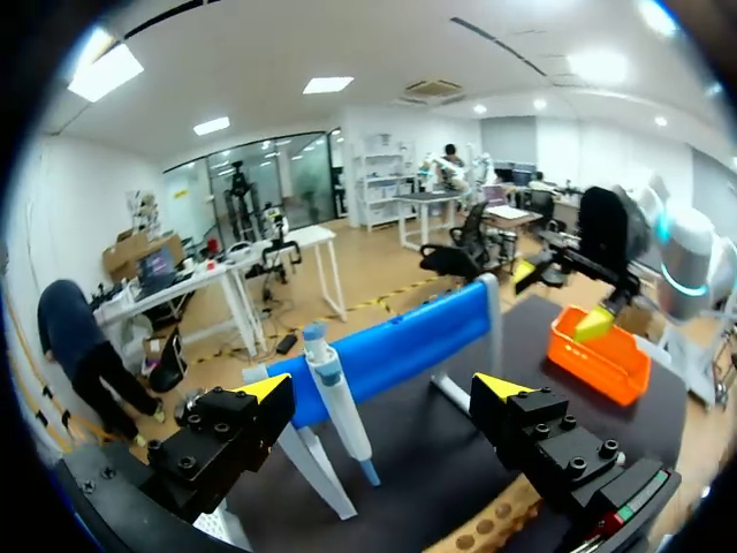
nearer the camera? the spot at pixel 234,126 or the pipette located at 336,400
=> the pipette located at 336,400
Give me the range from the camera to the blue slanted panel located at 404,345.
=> 0.8 ft
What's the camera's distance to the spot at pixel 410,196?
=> 10.3 ft
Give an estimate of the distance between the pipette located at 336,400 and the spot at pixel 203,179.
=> 19.2 ft
